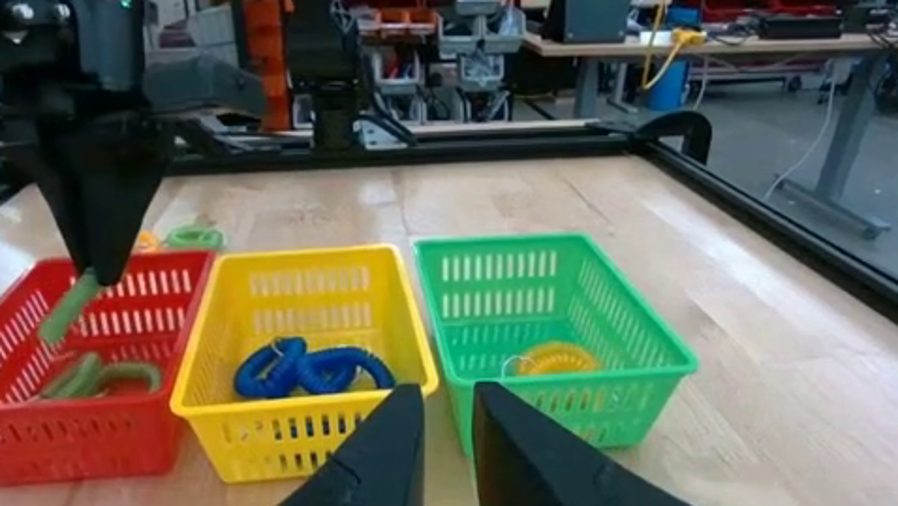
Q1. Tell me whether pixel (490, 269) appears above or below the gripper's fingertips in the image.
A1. Pixel (490, 269) appears above the gripper's fingertips in the image.

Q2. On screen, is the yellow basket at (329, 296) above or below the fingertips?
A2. In the picture, the yellow basket at (329, 296) is above the fingertips.

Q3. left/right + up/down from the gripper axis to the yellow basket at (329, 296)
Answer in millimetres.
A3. Move 47 millimetres left and 73 millimetres down.

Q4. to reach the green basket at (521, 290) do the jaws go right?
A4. Yep

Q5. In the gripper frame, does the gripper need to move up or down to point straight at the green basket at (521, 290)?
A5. Shift down.

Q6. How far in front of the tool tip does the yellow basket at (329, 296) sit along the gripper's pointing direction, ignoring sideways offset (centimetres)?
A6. 26.2 centimetres more.

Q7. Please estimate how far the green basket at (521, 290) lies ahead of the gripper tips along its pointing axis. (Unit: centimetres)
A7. It's 27.3 centimetres.

